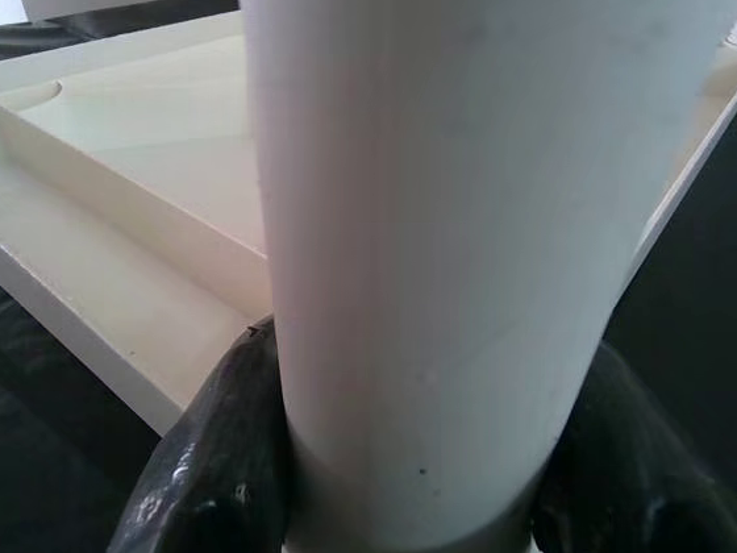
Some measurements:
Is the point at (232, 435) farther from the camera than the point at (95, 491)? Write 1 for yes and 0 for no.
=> 0
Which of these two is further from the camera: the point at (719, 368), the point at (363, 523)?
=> The point at (719, 368)
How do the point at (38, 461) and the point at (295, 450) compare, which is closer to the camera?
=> The point at (295, 450)
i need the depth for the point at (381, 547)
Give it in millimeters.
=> 64 mm
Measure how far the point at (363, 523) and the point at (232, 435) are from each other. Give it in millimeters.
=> 19 mm
